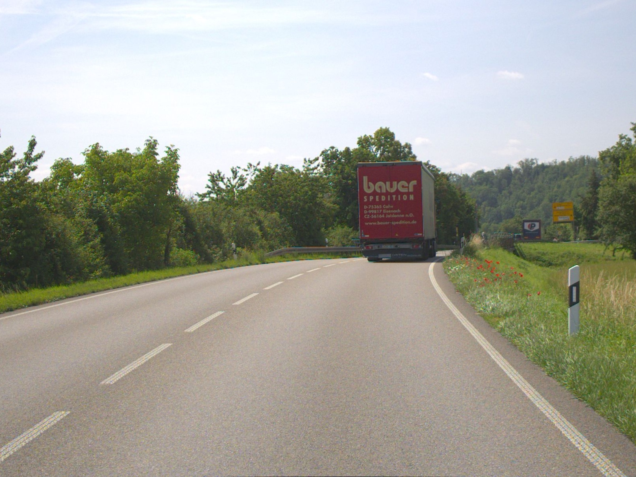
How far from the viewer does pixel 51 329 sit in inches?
768

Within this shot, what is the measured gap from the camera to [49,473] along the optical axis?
807 centimetres

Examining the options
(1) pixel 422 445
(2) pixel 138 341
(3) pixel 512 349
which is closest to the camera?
(1) pixel 422 445

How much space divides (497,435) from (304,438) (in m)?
1.39

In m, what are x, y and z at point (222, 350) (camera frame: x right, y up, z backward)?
(-1.10, -1.28, -15.72)

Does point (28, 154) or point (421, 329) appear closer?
point (421, 329)

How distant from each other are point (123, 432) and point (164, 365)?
456 centimetres

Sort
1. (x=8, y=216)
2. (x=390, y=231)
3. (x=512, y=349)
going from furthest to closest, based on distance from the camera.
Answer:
(x=390, y=231) → (x=8, y=216) → (x=512, y=349)

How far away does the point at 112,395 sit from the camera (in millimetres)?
11695

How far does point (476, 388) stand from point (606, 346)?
2.72 m

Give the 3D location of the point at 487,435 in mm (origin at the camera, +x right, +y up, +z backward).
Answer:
(1185, -1374, -9544)

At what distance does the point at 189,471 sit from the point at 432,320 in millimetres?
12067

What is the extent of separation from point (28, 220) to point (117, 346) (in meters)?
22.4

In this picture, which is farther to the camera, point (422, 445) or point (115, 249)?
point (115, 249)

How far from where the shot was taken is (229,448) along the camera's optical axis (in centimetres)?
912

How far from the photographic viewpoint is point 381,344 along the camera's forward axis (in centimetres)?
1645

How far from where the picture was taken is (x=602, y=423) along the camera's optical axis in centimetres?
1026

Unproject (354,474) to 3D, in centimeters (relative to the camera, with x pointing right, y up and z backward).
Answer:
(22, -139, -809)

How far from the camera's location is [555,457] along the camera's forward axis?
8.69 metres

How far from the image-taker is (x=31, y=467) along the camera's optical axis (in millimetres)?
8337

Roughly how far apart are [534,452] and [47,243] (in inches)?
1227

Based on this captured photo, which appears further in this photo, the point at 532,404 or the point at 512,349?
the point at 512,349

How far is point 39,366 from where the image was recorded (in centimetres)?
1434
